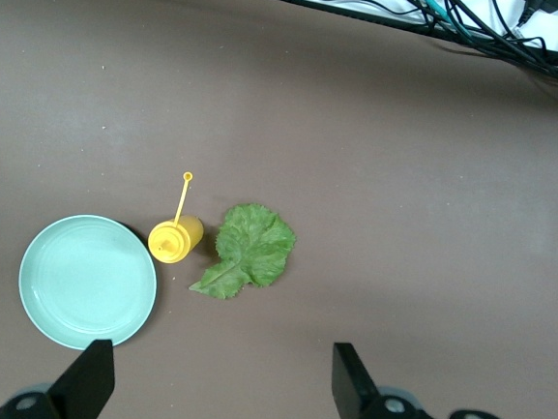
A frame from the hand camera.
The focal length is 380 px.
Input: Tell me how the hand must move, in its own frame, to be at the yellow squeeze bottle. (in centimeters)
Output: Left: 7.1 cm / up: 0.4 cm / forward: 24.9 cm.
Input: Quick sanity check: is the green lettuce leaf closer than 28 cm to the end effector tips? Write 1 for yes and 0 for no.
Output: 0
